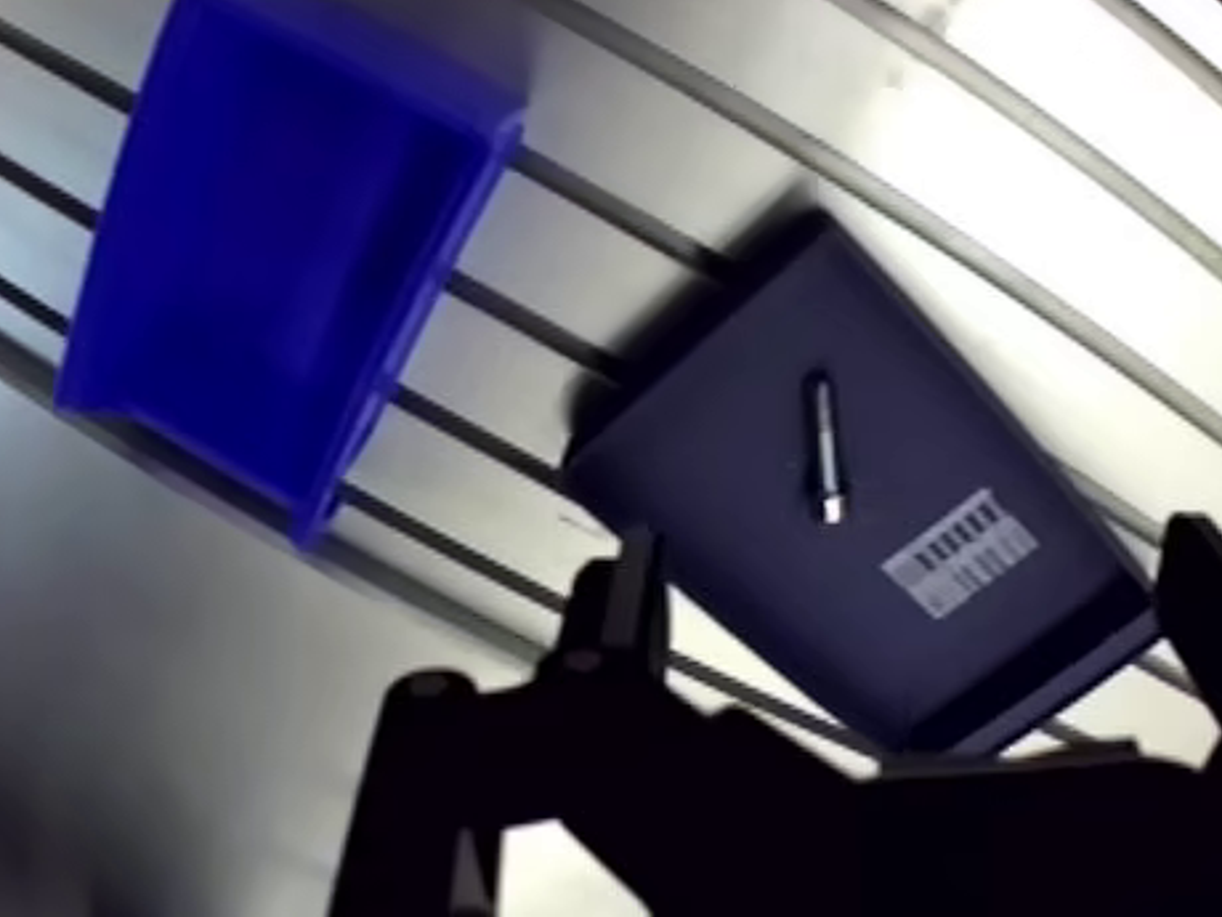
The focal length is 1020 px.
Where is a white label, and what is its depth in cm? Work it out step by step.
Pixel: (960, 559)
Edge pixels: (909, 594), (1013, 515)
Size in pixels = sqrt((1013 - 909)^2 + (594 - 515)^2) = 131 px
Physical size ≈ 5.0 cm
Distance from the camera = focal length * physical size / size in pixels = 1020 * 5.0 / 131 = 38.9 cm
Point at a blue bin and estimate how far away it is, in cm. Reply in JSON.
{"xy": [285, 240], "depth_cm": 33.1}
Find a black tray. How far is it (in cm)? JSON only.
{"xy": [734, 397], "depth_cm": 35.1}
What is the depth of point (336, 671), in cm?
40.0
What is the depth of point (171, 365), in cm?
33.3
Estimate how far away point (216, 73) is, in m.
0.269
